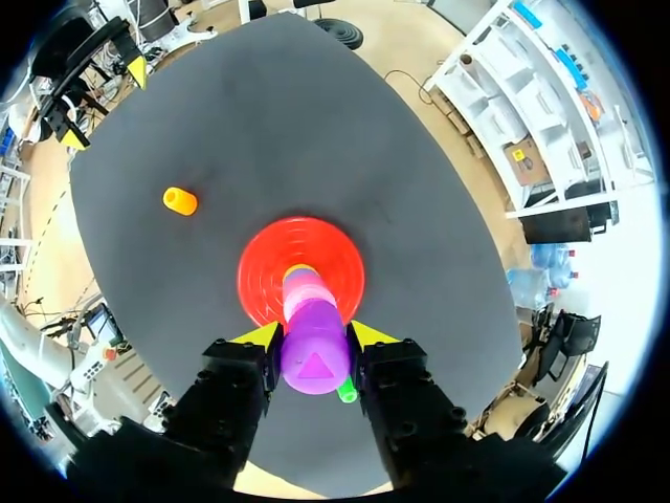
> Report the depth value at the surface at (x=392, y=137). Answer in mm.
329 mm
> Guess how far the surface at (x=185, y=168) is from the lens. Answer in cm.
28.4 cm
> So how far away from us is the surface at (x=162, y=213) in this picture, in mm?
277 mm
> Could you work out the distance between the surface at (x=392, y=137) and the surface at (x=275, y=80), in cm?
22.9 cm
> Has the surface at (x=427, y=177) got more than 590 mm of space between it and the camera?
no
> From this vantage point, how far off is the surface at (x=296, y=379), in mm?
77 mm
